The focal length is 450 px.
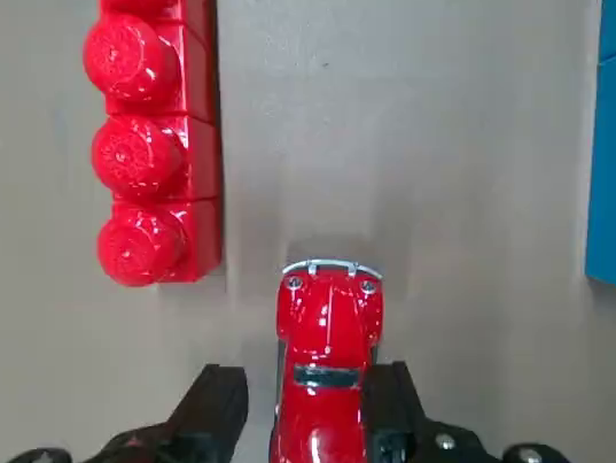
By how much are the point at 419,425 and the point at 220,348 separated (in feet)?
0.411

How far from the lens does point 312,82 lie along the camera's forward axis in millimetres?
195

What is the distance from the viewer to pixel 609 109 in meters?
0.178

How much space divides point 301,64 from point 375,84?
0.110ft

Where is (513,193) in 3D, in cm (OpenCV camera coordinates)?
(9.2, -1.7, 19.3)

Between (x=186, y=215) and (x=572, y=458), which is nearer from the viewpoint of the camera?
(x=186, y=215)

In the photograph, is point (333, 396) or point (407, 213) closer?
point (333, 396)

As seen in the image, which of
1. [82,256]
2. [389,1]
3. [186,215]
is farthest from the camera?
[82,256]

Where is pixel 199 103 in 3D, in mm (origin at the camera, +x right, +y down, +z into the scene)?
(-42, -49, 176)

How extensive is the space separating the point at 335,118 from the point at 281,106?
0.024 meters

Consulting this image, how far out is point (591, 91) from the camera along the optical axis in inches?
7.36

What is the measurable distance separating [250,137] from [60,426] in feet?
0.549

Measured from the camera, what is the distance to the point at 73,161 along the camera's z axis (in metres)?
0.205

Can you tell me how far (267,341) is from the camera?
0.208 m

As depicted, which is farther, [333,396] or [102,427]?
[102,427]

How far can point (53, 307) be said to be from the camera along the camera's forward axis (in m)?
0.213

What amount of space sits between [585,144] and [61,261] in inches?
9.58

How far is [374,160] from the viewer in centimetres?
19.6

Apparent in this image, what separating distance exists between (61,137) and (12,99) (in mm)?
26

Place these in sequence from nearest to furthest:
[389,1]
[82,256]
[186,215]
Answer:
[186,215] → [389,1] → [82,256]

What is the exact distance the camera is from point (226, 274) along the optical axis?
20.6 cm

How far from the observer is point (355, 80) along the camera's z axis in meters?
0.193

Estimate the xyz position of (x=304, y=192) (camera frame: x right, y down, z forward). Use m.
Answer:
(-0.001, -0.017, 0.200)
